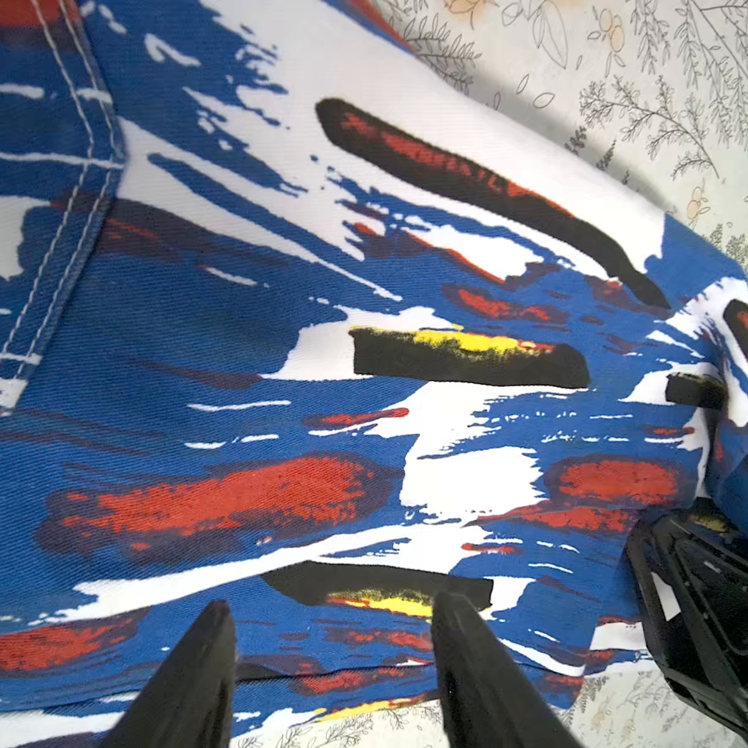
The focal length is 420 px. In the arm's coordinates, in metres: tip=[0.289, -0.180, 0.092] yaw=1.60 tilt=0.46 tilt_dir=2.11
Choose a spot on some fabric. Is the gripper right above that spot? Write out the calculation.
Fabric: pixel (400, 356)
Spot straight below the gripper: (249, 467)
Offset right in the picture ≈ 0.061 m
Offset up in the picture ≈ 0.037 m
Picture right, in the arm's axes = (cos(yaw), sin(yaw)) = (cos(1.60), sin(1.60)) = (-0.029, 1.000)
Picture up, in the arm's axes = (-sin(yaw), cos(yaw)) = (-1.000, -0.029)
Move = offset right × picture right + offset up × picture up = 0.061 × (-0.029, 1.000) + 0.037 × (-1.000, -0.029) = (-0.039, 0.060) m
New position = tip + move = (0.289, -0.180) + (-0.039, 0.060) = (0.250, -0.120) m
Distance to move = √((-0.039)² + 0.060²) = 0.072 m
Lined up (within 0.02 m)? 0.072 ≥ 0.02, so no
